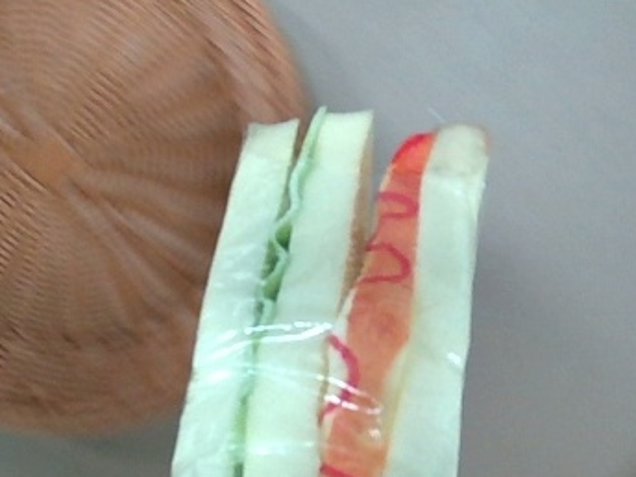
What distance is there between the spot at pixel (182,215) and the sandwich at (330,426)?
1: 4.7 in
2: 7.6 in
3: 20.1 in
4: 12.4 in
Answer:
4
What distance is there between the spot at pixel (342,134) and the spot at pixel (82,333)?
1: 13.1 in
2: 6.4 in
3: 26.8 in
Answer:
1
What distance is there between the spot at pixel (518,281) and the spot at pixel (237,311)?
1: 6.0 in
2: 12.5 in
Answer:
2
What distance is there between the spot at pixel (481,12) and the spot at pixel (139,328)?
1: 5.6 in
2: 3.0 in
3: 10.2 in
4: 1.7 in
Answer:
3
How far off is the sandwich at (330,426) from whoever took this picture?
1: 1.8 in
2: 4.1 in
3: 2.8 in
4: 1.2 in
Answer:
2
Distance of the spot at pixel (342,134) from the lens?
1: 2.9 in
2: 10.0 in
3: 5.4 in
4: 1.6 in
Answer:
3
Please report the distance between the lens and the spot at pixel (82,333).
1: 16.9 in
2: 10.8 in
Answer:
1
